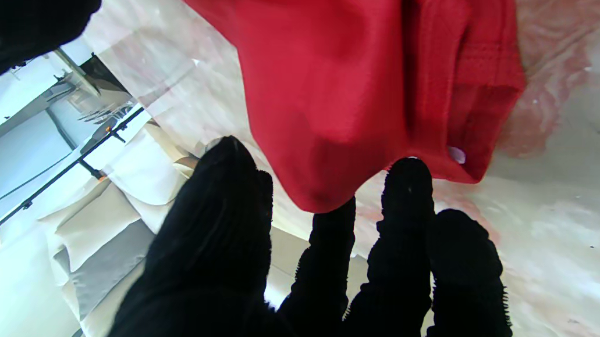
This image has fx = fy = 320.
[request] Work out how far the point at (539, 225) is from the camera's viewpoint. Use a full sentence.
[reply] Measured from the camera, the point at (539, 225) is 0.180 m away.
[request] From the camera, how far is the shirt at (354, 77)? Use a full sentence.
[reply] The shirt at (354, 77) lies at roughly 0.128 m from the camera.
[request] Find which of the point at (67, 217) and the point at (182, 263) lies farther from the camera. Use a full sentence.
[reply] Of the two, the point at (67, 217) and the point at (182, 263), the farther is the point at (67, 217).
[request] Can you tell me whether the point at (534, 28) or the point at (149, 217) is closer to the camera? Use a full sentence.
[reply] The nearer to the camera, of the point at (534, 28) and the point at (149, 217), is the point at (534, 28).
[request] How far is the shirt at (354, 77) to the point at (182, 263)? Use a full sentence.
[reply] The segment joining the shirt at (354, 77) and the point at (182, 263) has a length of 0.098 m.
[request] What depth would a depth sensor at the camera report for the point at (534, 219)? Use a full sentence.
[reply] The image puts the point at (534, 219) at a depth of 0.180 m.
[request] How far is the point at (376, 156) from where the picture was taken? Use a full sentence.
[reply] The point at (376, 156) lies at roughly 0.141 m from the camera.
